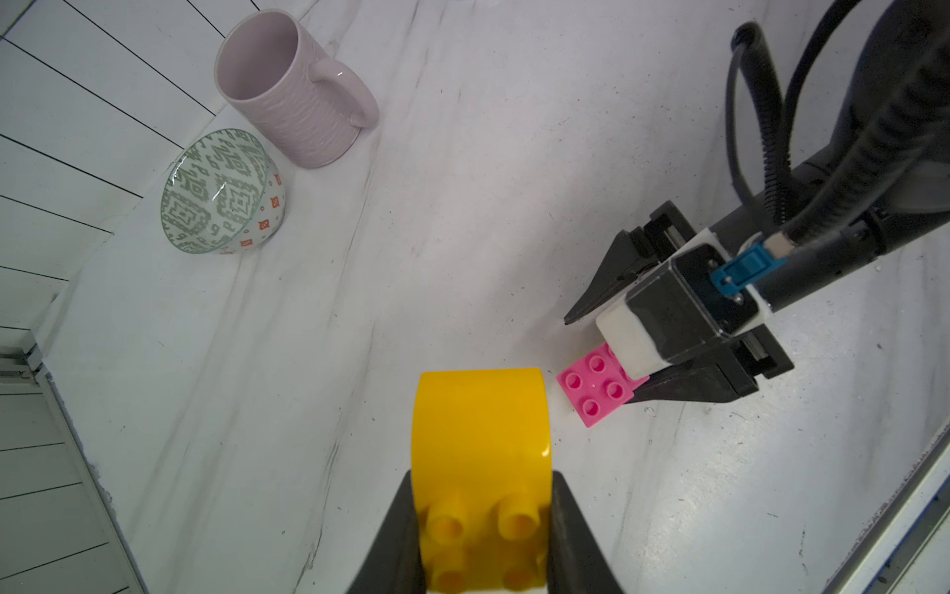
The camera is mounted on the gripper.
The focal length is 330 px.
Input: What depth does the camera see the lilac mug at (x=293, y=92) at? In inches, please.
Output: ~11.1 inches.
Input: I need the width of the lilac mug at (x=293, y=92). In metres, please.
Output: ~0.087 metres.
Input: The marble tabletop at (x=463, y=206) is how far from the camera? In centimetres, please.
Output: ~30.5 centimetres.
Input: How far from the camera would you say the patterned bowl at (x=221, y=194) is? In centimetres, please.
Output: ~33.6 centimetres.
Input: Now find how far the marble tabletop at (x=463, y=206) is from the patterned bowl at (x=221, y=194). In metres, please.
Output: ~0.250 metres.
